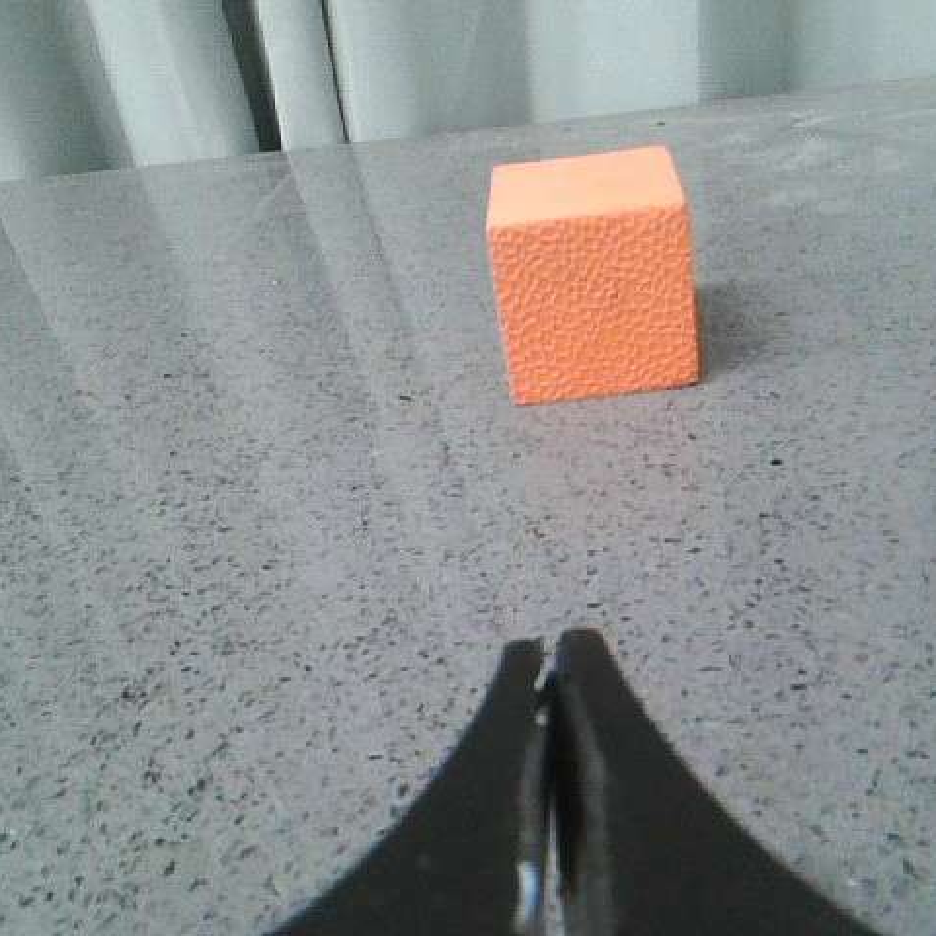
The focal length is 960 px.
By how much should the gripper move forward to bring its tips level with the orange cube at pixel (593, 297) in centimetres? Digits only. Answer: 18.7
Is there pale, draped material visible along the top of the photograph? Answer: Yes, pale draped material is visible along the top of the photograph.
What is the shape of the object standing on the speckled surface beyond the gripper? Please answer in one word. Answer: Cube
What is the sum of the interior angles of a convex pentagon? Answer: The interior angles of a convex pentagon sum to 540 degrees.
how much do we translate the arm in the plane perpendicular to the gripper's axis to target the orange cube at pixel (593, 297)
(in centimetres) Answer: right: 0.9 / up: 1.2
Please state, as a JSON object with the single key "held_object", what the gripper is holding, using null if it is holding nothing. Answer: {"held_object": null}
